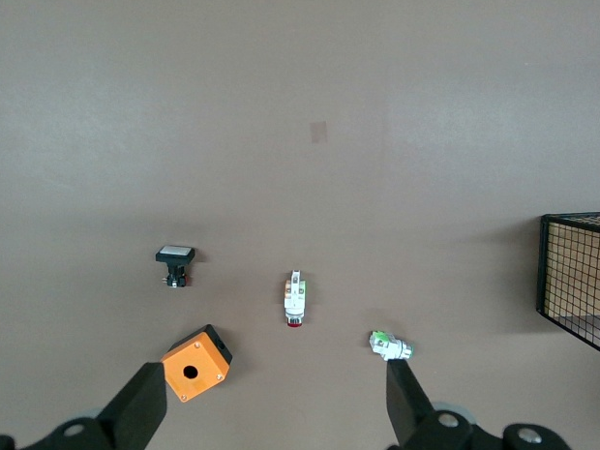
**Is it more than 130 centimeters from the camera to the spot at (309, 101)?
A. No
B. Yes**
A.

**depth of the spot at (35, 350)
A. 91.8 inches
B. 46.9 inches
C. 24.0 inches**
C.

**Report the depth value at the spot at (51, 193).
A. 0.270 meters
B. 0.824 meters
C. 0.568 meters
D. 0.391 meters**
C.

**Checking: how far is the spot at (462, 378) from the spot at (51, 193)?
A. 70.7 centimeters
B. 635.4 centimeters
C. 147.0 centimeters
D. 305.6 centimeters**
A.

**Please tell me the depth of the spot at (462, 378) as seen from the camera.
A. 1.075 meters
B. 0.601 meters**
B.

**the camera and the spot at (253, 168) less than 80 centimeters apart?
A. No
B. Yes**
B.

